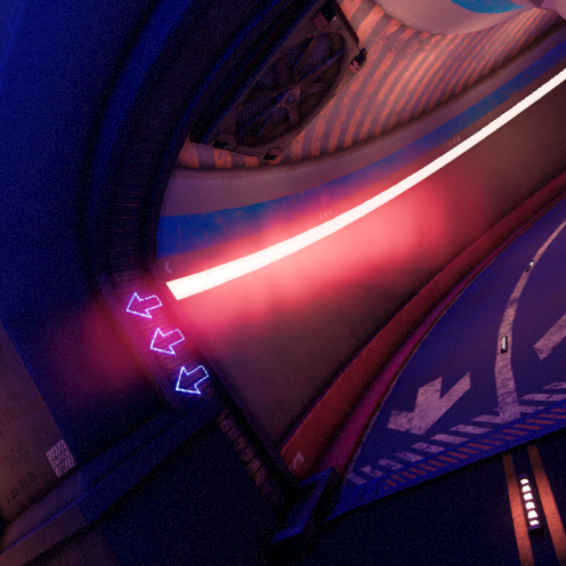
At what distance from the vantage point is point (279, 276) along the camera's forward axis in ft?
62.3

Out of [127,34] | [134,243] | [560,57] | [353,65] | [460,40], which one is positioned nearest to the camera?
[127,34]

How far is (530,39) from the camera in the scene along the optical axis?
30.1 meters

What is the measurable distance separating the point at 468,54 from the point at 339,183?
1251 cm

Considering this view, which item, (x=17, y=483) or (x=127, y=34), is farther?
(x=17, y=483)

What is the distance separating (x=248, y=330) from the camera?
15559 mm

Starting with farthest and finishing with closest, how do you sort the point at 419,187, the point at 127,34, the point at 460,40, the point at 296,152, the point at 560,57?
1. the point at 560,57
2. the point at 419,187
3. the point at 460,40
4. the point at 296,152
5. the point at 127,34

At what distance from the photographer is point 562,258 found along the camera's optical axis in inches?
635

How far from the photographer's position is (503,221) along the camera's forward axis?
1176 inches

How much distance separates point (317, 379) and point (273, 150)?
10254mm

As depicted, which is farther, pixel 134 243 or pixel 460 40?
pixel 460 40

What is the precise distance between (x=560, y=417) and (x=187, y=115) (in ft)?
38.0

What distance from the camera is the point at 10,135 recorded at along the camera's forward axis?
25.5 feet

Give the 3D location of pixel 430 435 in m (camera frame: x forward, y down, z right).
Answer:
(10.10, 3.98, 3.86)

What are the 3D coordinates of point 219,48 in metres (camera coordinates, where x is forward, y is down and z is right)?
(9.58, -6.46, -1.76)

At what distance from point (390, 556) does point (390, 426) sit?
5.40 meters

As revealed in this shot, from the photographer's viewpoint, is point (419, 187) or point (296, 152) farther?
point (419, 187)

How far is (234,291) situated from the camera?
16280 mm

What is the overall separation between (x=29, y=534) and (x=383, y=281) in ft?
67.9

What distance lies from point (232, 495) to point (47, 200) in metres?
9.07

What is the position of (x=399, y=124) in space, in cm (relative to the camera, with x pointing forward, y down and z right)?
(2668, -1174, 856)

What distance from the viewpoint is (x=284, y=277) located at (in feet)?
63.0

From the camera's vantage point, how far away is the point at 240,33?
9.43 metres
